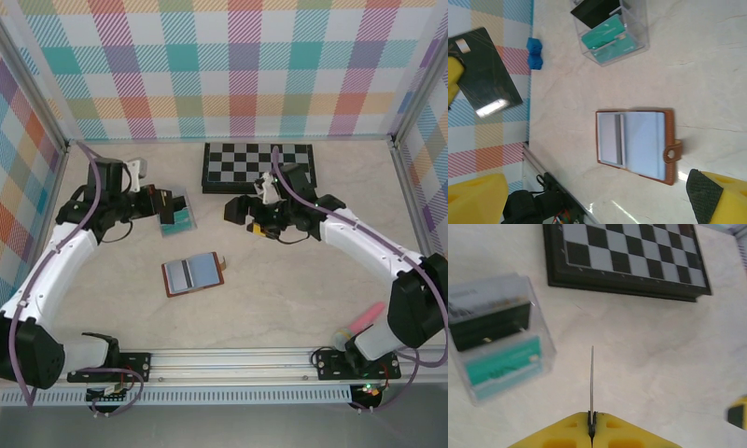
Question: Of the spot at (661, 226) and the spot at (505, 384), which is a longer way from the camera?
Answer: The spot at (661, 226)

Question: hey which is further back, the spot at (689, 289) or the spot at (668, 439)
Answer: The spot at (689, 289)

Question: I need to know which is nearer the camera, the spot at (582, 383) or the spot at (466, 436).
Answer: The spot at (466, 436)

Question: camera to the spot at (710, 271) distance pls
Use cm.
Answer: 60.5cm

Question: What's the spatial distance between the spot at (668, 439) and the spot at (689, 289)? Use cm.
Answer: 28.7cm

